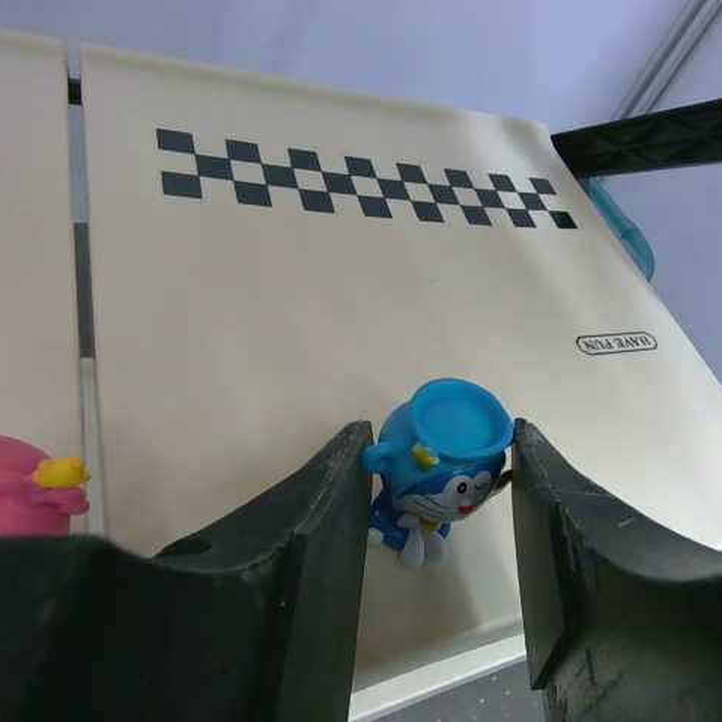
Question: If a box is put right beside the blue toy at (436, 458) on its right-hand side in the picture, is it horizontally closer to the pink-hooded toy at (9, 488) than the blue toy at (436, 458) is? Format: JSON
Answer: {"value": "no"}

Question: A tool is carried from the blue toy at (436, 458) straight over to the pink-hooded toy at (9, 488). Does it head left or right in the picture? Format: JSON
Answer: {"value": "left"}

